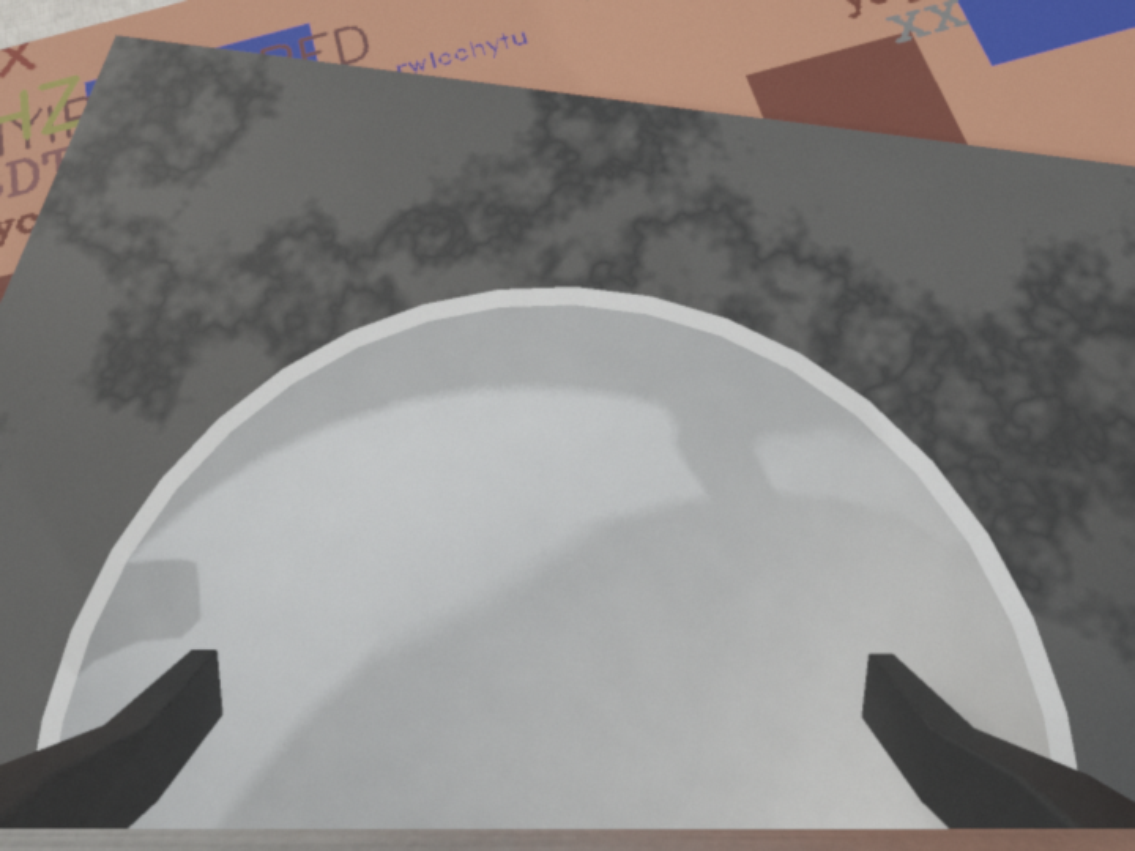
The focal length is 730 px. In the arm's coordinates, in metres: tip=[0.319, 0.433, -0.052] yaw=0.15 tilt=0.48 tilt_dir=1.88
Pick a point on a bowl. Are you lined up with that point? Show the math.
Bowl: pixel (554, 585)
Where the gripper would land: (558, 672)
Offset right in the image ≈ -0.001 m
Offset up in the image ≈ 0.016 m
Image right, in the arm's axes = (cos(yaw), sin(yaw)) = (cos(0.15), sin(0.15)) = (0.989, 0.149)
Image up, in the arm's axes = (-sin(yaw), cos(yaw)) = (-0.149, 0.989)
Move = offset right * image right + offset up * image up = -0.001 * (0.989, 0.149) + 0.016 * (-0.149, 0.989) = (-0.003, 0.016) m
Goal = tip + move = (0.319, 0.433) + (-0.003, 0.016) = (0.316, 0.449) m
Length of the move = sqrt((-0.003)^2 + 0.016^2) = 0.016 m
Lined up (within 0.02 m)? 0.016 < 0.02, so yes
